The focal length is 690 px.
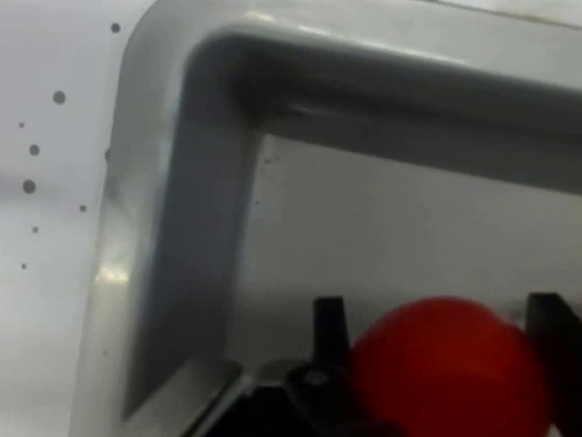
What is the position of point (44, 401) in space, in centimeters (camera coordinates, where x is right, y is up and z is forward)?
(-6.0, -4.5, 16.9)

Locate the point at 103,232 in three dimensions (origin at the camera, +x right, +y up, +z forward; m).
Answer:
(-0.044, -0.003, 0.165)

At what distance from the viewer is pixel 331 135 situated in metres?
0.220

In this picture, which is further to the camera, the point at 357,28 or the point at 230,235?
the point at 230,235

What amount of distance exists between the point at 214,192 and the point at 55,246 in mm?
50

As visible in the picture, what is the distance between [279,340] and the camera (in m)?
0.225

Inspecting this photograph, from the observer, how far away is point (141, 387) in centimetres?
17.6

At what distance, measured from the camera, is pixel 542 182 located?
21.2 centimetres

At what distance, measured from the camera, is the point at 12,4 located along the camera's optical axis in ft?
0.539

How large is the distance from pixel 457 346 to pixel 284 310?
0.088 metres

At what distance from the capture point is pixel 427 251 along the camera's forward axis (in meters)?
0.218

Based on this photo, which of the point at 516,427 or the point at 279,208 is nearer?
the point at 516,427

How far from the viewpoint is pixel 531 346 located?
153 mm

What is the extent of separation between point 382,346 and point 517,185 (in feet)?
0.291

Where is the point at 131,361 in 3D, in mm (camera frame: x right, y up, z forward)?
(-39, -36, 172)

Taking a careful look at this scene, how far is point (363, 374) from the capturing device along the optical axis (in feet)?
0.490

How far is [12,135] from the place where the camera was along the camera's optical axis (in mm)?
167

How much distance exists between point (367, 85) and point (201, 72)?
4.6cm

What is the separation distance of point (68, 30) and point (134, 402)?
90mm

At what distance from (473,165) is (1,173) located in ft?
0.437

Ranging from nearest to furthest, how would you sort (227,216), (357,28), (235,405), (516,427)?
(235,405) < (516,427) < (357,28) < (227,216)

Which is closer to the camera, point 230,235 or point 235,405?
point 235,405

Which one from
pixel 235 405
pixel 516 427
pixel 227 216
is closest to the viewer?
pixel 235 405
